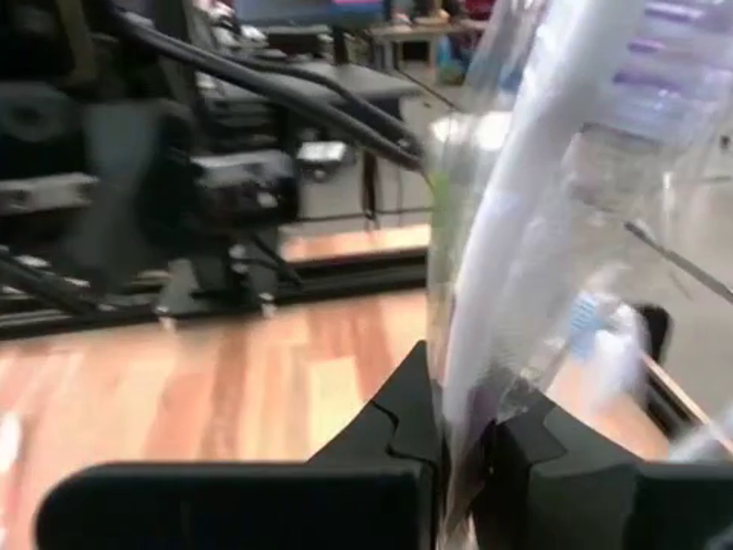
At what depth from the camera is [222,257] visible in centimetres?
54.1

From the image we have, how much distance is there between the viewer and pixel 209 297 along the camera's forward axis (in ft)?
1.807

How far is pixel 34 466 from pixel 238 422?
0.151 m

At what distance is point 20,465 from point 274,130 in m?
0.354

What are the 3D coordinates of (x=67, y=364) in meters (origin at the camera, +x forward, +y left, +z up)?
(0.498, 0.289, -0.087)

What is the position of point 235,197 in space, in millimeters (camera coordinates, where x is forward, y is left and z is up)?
(207, 53, 32)

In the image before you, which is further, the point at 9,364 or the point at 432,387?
the point at 9,364

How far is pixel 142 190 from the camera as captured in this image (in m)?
0.176

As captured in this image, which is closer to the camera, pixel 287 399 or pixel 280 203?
pixel 280 203

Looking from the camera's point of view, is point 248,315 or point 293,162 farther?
point 248,315

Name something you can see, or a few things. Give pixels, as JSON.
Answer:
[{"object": "clear-wrapped white toothbrush", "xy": [582, 168]}]

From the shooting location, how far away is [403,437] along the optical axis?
0.208ft

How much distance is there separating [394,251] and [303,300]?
0.135 m

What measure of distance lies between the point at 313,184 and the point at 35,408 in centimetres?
292.8

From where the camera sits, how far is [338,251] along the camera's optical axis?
64.7 cm

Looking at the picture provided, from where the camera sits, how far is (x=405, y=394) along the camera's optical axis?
0.076 m

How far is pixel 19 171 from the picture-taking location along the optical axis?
0.586ft

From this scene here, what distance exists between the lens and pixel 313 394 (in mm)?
435
